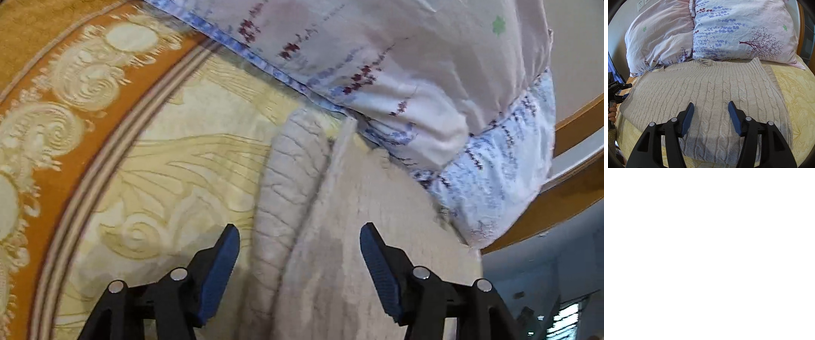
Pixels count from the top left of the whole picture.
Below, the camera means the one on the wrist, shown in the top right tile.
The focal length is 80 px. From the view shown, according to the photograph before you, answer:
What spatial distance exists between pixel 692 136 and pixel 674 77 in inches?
6.20

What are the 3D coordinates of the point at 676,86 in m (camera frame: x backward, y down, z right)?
(-0.160, 0.006, -0.076)

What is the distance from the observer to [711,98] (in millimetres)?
127

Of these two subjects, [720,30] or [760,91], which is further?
[720,30]

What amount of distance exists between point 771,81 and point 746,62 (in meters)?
0.110

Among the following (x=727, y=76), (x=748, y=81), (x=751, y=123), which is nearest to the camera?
(x=751, y=123)

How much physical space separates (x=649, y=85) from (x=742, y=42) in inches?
11.29

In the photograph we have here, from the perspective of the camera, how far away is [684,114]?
3.34 inches

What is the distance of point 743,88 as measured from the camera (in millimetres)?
130

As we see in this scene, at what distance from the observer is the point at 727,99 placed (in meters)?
0.120

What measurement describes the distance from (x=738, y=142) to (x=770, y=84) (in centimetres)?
11.3

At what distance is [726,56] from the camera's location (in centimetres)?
21.2

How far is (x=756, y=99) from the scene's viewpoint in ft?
0.355

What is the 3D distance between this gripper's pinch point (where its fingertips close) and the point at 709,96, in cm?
1.7

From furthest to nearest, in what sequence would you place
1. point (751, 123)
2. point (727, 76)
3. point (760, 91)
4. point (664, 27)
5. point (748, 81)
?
point (664, 27)
point (727, 76)
point (748, 81)
point (760, 91)
point (751, 123)

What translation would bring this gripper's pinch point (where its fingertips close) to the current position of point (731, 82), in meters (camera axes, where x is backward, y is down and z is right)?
(-0.016, -0.039, 0.037)

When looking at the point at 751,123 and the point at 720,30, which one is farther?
the point at 720,30

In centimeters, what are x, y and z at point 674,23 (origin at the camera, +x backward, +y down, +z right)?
(-19.9, -21.5, -12.9)

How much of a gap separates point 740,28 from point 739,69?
10.9 centimetres

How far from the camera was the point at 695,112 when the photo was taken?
0.367ft

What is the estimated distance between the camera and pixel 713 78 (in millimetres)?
164

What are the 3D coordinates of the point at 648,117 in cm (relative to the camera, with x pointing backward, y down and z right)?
(-10.8, 6.5, -12.2)

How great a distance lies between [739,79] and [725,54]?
98 mm

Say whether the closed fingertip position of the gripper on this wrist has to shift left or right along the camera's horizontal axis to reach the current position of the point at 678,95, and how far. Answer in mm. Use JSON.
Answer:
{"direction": "left", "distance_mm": 64}

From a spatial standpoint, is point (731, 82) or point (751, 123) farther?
point (731, 82)

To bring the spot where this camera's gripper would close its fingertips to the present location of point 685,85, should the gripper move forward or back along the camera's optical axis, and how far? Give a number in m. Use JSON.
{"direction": "forward", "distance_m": 0.030}

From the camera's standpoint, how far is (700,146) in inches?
3.02
